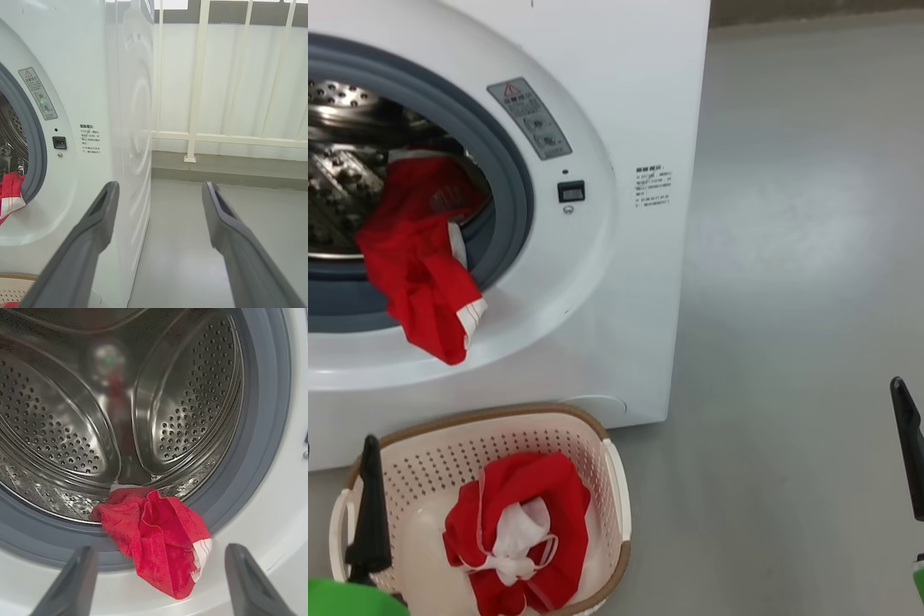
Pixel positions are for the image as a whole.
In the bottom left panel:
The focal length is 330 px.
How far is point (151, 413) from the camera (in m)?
0.604
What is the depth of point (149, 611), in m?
0.381
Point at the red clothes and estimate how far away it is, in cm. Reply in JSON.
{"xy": [158, 535], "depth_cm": 32.6}
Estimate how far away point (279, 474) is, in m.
0.310
